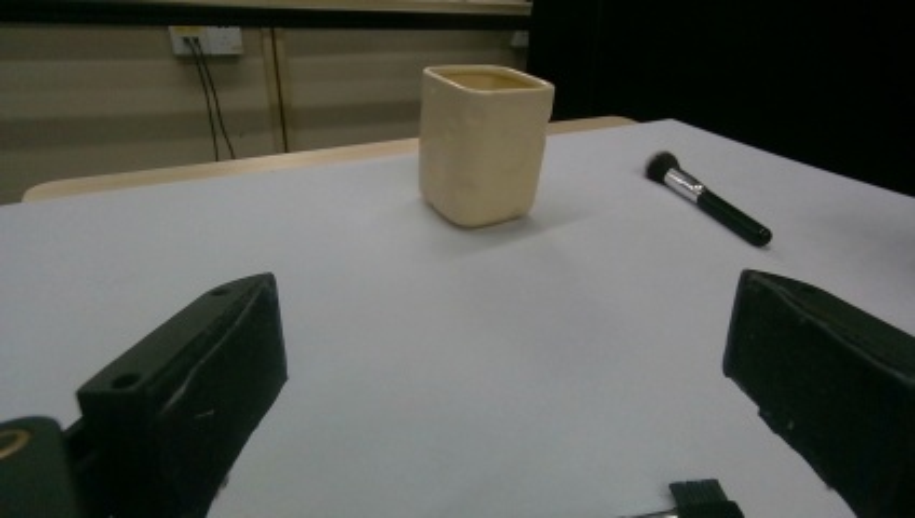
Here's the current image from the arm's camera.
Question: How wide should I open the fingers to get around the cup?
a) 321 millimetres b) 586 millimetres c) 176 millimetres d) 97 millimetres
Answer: d

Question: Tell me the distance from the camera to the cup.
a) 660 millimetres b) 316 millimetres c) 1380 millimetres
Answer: b

